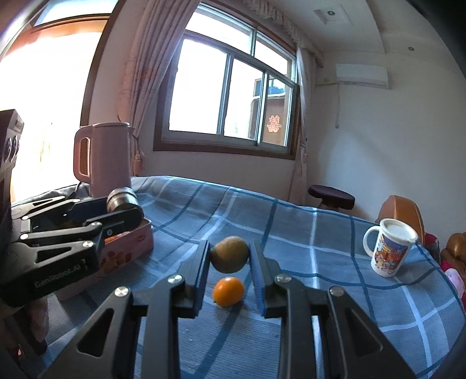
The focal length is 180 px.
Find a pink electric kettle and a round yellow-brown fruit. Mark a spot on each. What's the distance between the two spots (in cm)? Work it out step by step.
Pink electric kettle: at (101, 158), depth ≈ 38.9 cm
Round yellow-brown fruit: at (229, 255), depth ≈ 10.9 cm
Gap across the image ≈ 37.6 cm
Depth gap = 38.9 - 10.9 = 28.0 cm
Distance = sqrt(gap across the image^2 + depth gap^2) = sqrt(37.6^2 + 28.0^2) = 46.9 cm
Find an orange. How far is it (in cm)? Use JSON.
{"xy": [229, 291], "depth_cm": 18.5}
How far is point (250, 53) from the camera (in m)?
1.422
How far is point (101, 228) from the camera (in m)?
0.103
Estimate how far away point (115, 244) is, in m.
0.207
